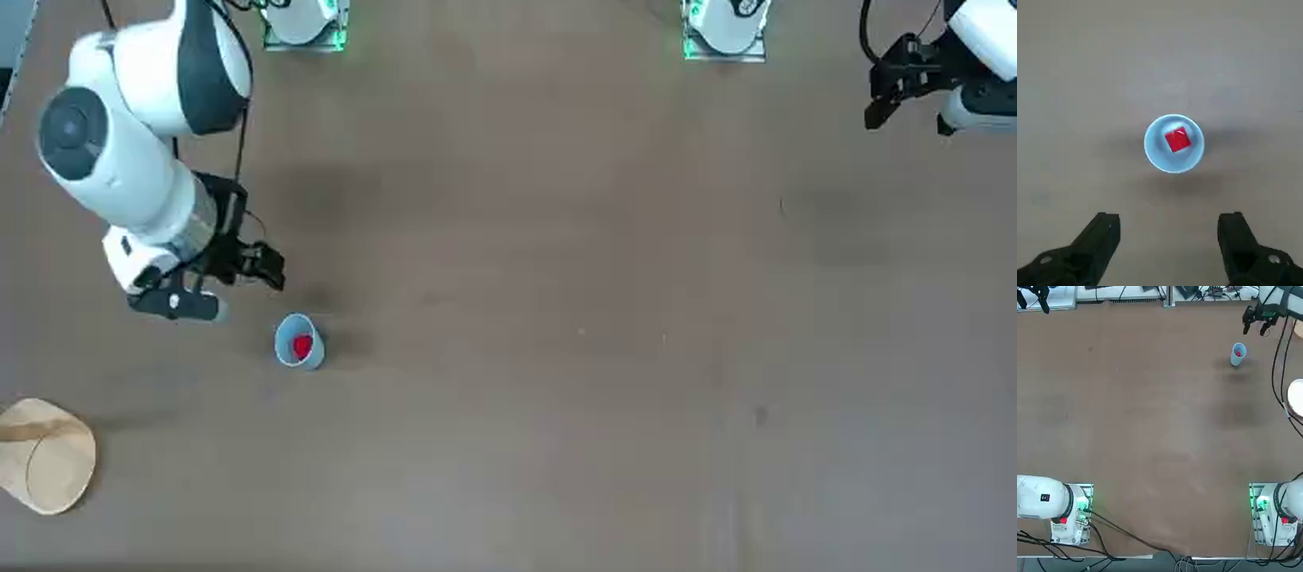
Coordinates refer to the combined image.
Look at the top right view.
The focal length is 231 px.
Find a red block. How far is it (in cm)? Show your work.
Position in the image: (1178, 140)
Opposite edges: (1173, 130), (1182, 150)
Size in the image = √((1182 − 1173)² + (150 − 130)²) = 22 px
Physical size ≈ 3.1 cm
Distance = focal length × physical size / size in the image = 231 × 3.1 / 22 = 32.6 cm
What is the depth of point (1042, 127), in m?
0.379
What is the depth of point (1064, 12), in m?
0.351
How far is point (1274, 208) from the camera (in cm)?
39.5
